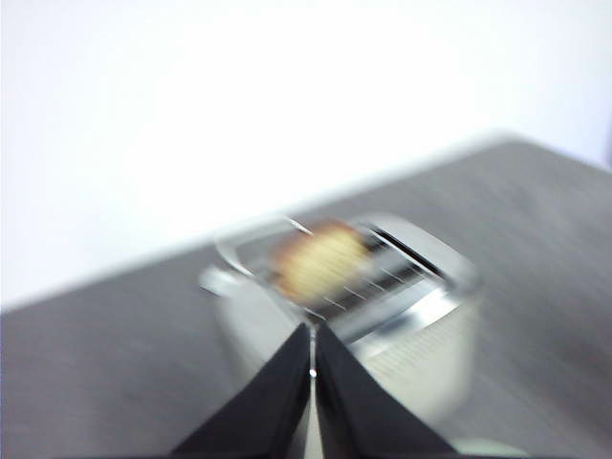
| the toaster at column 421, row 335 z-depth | 41.0 cm |
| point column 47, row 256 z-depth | 70.1 cm |
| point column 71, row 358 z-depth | 60.9 cm |
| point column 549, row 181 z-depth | 94.7 cm |
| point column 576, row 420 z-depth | 49.2 cm |
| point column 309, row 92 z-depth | 80.4 cm |
